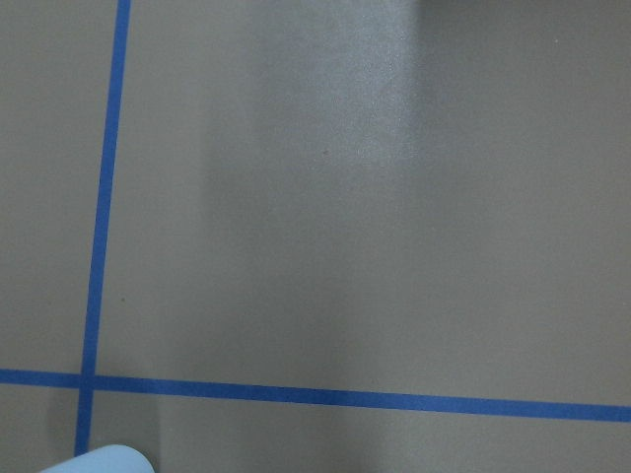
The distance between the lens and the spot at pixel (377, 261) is 30.9 cm.
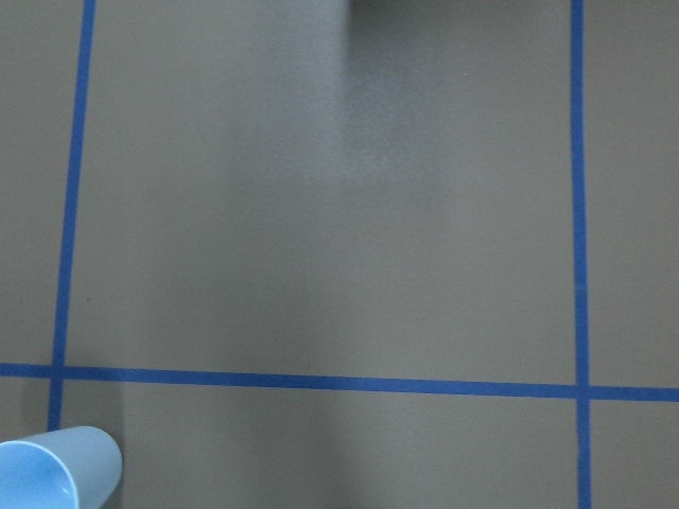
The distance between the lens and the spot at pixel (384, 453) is 37.0 cm.
